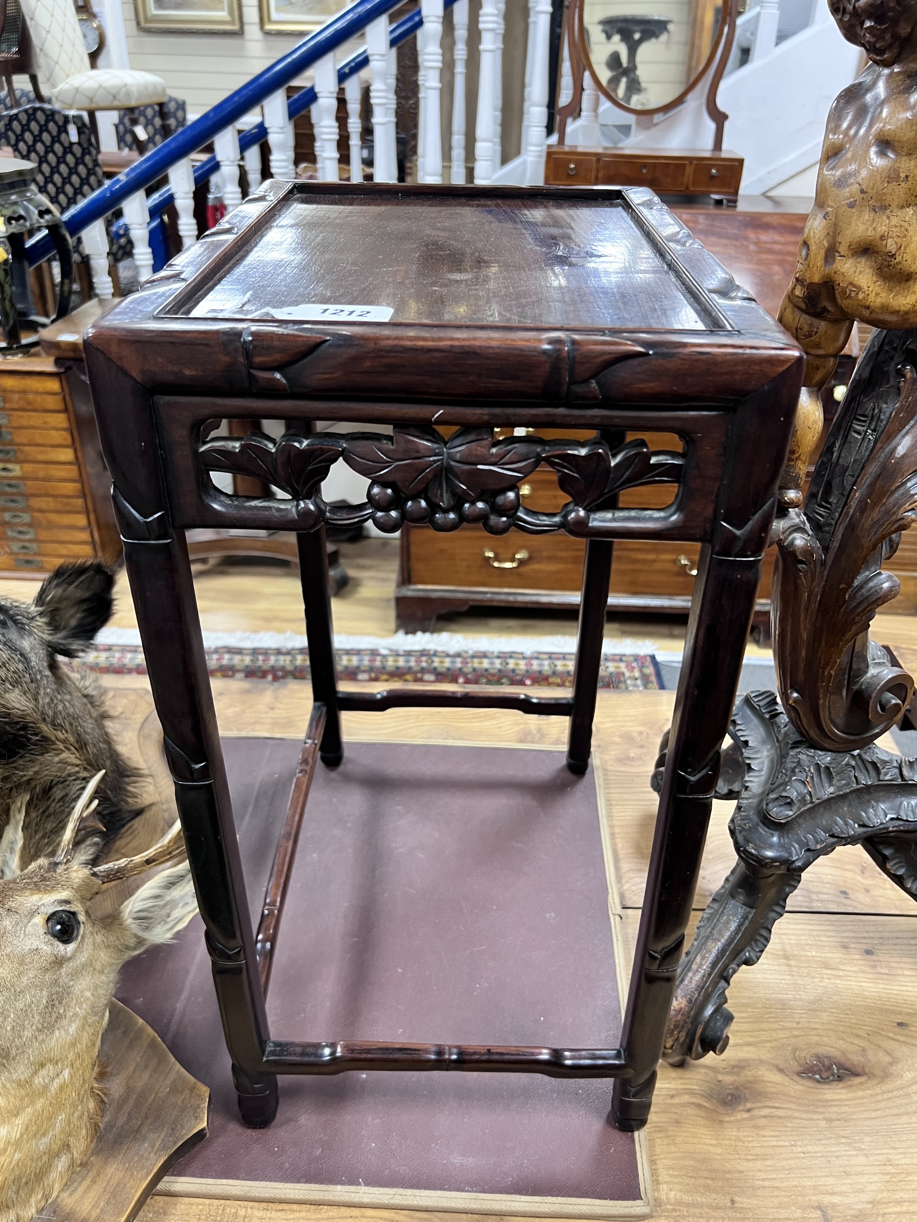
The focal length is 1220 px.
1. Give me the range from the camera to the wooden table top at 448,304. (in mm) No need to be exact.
798 mm
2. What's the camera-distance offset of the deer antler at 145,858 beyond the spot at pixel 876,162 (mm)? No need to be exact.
205 mm
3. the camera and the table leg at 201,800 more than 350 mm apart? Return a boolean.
true
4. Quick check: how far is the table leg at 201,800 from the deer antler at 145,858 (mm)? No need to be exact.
175 mm
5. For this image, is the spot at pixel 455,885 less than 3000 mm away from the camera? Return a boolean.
true
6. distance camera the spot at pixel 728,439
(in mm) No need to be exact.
743 mm
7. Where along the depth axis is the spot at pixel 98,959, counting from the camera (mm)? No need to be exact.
974 mm
